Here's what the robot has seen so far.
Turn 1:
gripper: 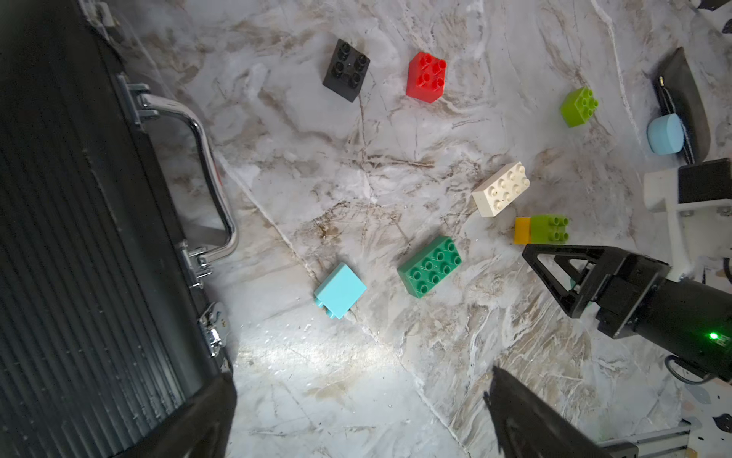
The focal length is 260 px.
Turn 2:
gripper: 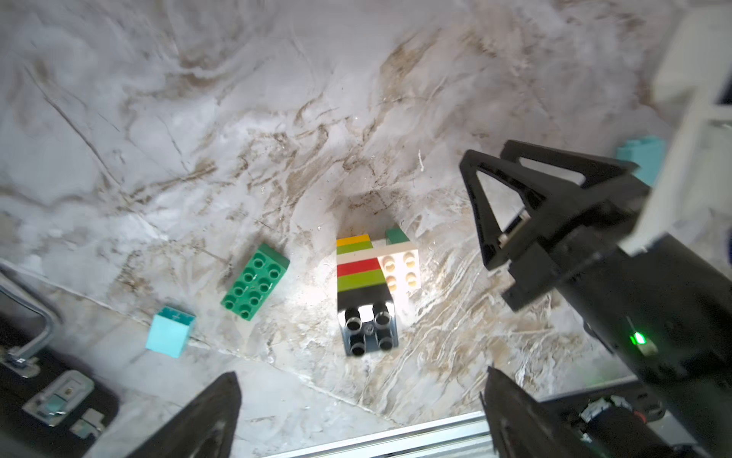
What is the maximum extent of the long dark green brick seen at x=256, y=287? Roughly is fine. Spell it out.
Three inches.
